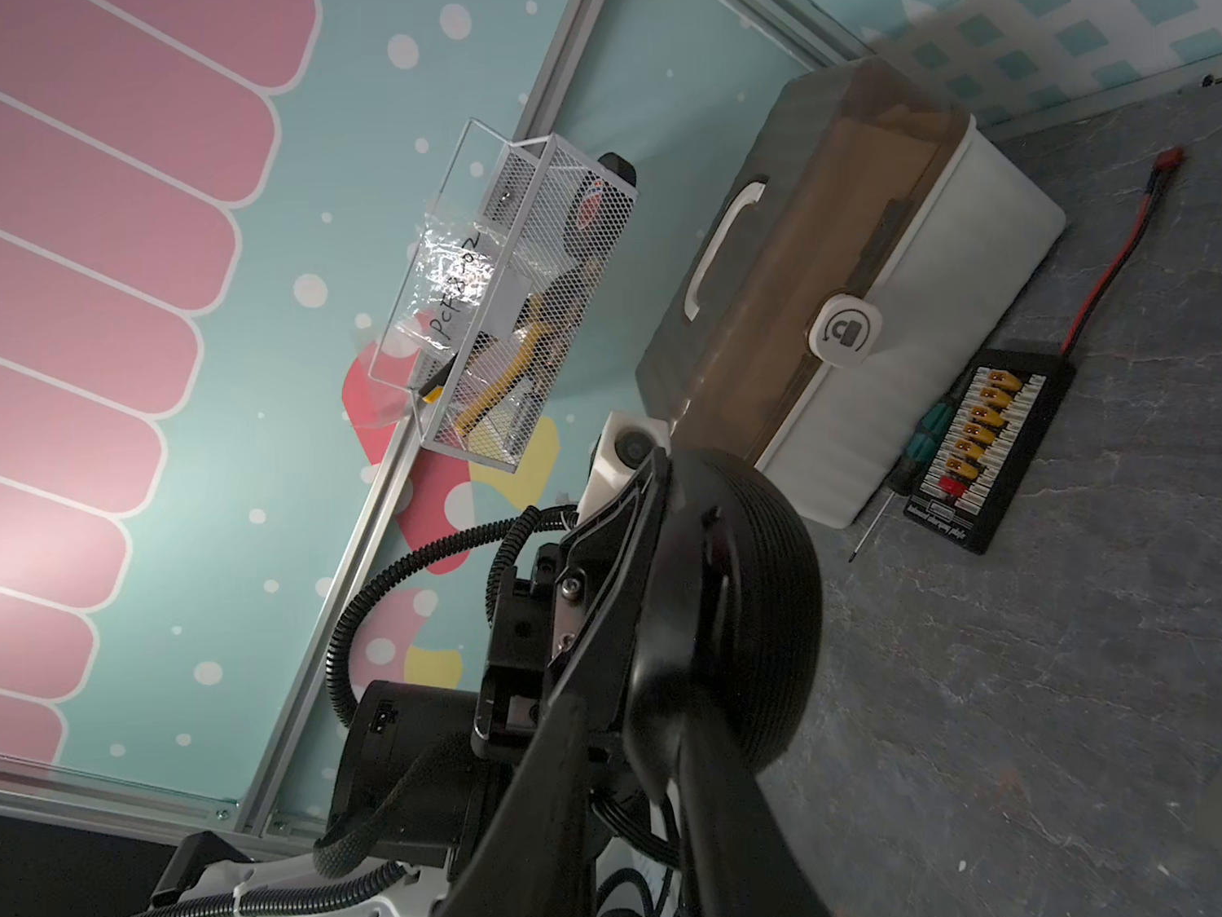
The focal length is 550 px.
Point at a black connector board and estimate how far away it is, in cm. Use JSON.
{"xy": [1008, 387], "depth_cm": 41.3}
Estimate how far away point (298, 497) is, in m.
0.583
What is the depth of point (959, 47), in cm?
52.1
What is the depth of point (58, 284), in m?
0.504
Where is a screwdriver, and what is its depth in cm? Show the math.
Position in the image: (921, 448)
Endpoints: (853, 560), (951, 398)
Apparent span = √((951 - 853)² + (560 - 398)²) = 189 px
True span ≈ 16.0 cm
Depth = focal length × true span / apparent span = 550 × 16.0 / 189 = 46.6 cm
